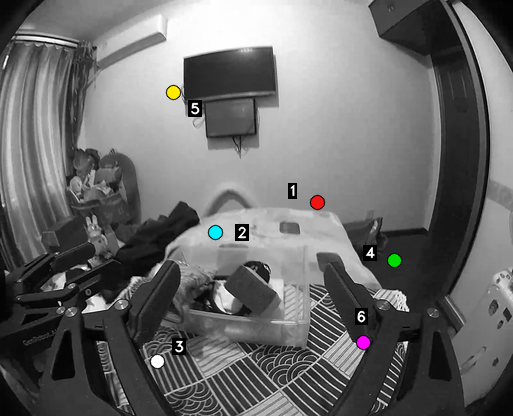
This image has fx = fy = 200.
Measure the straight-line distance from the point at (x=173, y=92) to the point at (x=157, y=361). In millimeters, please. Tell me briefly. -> About 1774 mm apart.
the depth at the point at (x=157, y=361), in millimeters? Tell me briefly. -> 215 mm from the camera.
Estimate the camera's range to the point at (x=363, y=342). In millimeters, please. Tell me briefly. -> 60 mm.
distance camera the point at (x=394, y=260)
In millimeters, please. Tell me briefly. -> Close to 1337 mm.
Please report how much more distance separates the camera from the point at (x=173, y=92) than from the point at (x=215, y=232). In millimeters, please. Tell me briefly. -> It's 637 mm deeper.
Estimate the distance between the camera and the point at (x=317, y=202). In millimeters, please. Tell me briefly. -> 1614 mm from the camera.
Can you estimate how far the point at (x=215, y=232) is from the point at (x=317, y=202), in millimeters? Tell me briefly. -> I'd say 1139 mm.
